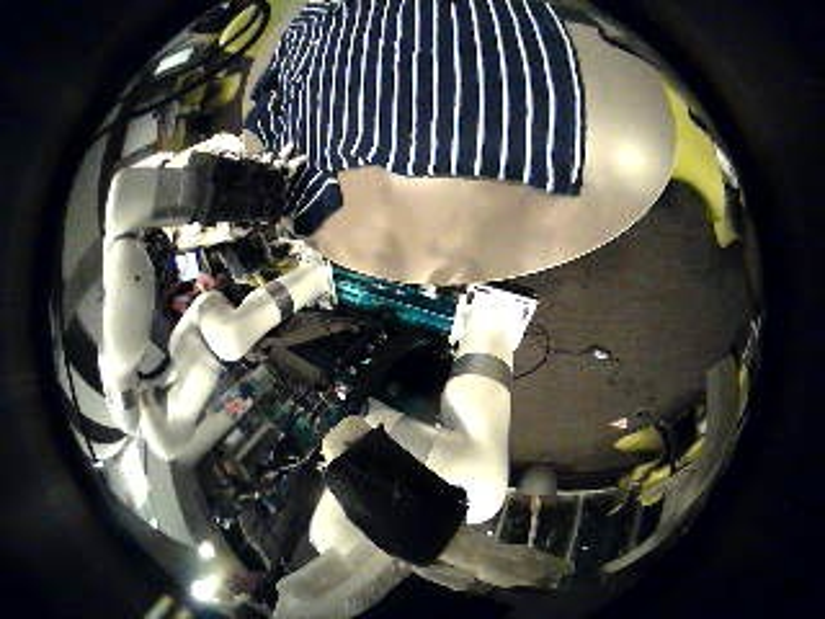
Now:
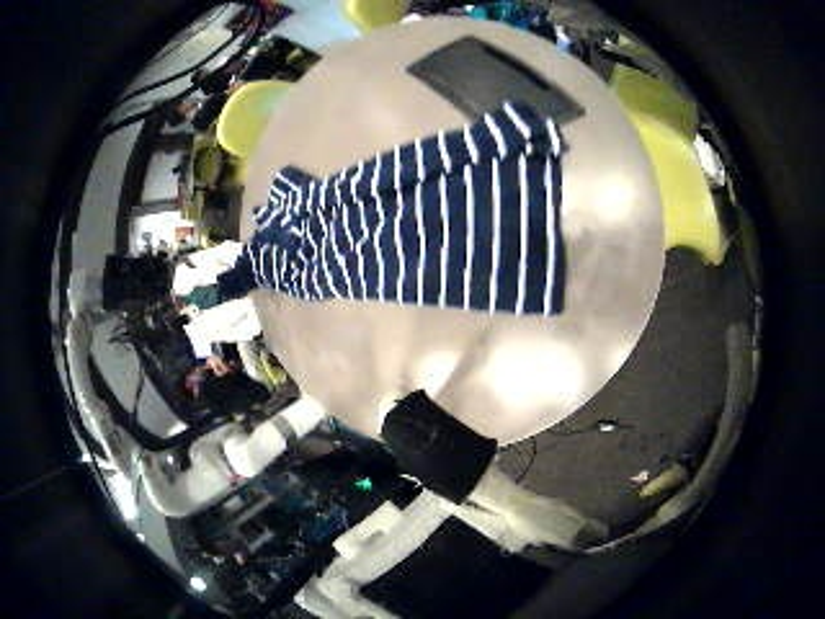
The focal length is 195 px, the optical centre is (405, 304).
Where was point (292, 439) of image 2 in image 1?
[288, 309]
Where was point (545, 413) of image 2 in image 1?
[611, 216]
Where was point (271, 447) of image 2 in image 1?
[262, 317]
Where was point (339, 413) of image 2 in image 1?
[351, 258]
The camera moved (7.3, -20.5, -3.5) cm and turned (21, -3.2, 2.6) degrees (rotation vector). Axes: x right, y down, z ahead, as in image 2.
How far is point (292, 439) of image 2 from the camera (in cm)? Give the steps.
Match in image 1: (288, 309)
Lens distortion: too large to triangulate
Depth ≈ 42.4 cm
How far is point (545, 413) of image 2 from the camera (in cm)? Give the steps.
Match in image 1: (611, 216)
Lens distortion: too large to triangulate
Depth ≈ 20.0 cm
